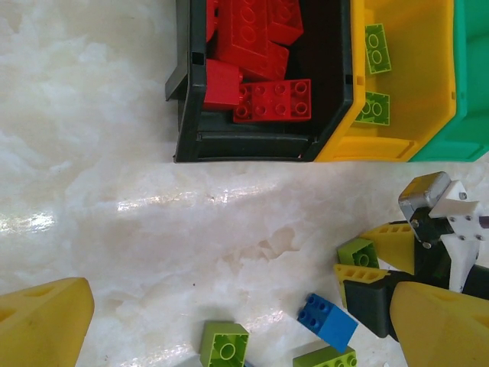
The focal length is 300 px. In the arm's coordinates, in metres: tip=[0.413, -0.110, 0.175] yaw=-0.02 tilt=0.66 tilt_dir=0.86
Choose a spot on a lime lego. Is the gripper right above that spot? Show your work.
Lime lego: pixel (357, 251)
Going straight down, the gripper lands at: (152, 235)
Offset right in the picture ≈ 0.196 m
Offset up in the picture ≈ -0.022 m
Picture right, in the arm's axes = (cos(yaw), sin(yaw)) = (cos(-0.02), sin(-0.02)) = (1.000, -0.020)
Picture up, in the arm's axes = (-sin(yaw), cos(yaw)) = (0.020, 1.000)
Move = offset right × picture right + offset up × picture up = 0.196 × (1.000, -0.020) + (-0.022) × (0.020, 1.000) = (0.196, -0.026) m
New position = tip + move = (0.413, -0.110) + (0.196, -0.026) = (0.609, -0.136) m
Length of the move = √(0.196² + (-0.026)²) = 0.198 m
Lined up (within 0.02 m)? 0.198 ≥ 0.02, so no
